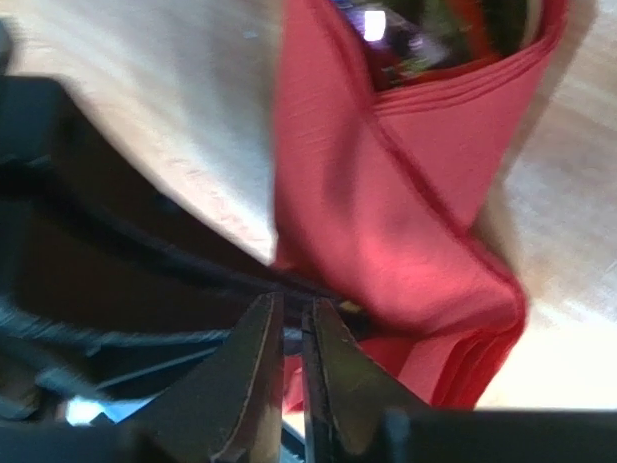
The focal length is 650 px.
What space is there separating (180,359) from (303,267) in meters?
0.045

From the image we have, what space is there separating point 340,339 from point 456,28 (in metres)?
0.058

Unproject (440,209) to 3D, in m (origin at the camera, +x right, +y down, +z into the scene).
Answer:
(0.029, -0.005, 0.142)

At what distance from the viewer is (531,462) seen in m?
0.033

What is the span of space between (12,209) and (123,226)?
30 millimetres

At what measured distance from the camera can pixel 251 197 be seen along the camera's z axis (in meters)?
0.218

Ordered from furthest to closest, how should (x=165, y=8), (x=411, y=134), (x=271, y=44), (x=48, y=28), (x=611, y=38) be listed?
(x=48, y=28) > (x=165, y=8) > (x=271, y=44) > (x=411, y=134) > (x=611, y=38)

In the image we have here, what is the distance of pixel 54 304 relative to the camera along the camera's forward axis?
0.391ft

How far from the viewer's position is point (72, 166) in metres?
0.129

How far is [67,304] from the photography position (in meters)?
0.123

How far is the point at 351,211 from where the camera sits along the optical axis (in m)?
0.160

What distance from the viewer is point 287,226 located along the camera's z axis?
0.183 meters

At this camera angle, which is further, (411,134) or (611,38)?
(411,134)

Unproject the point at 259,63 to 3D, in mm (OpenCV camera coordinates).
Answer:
(-13, -44, 169)

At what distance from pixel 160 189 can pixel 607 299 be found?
10.5 centimetres

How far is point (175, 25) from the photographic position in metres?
0.185

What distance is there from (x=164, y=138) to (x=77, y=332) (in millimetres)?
123

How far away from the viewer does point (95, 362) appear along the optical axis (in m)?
0.163

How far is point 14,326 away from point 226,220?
133mm

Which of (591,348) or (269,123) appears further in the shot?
(269,123)

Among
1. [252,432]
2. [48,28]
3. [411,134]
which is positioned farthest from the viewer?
[48,28]

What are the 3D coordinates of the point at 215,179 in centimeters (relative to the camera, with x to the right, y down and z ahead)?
(-3.3, -1.8, 22.8)

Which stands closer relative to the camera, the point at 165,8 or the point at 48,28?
the point at 165,8
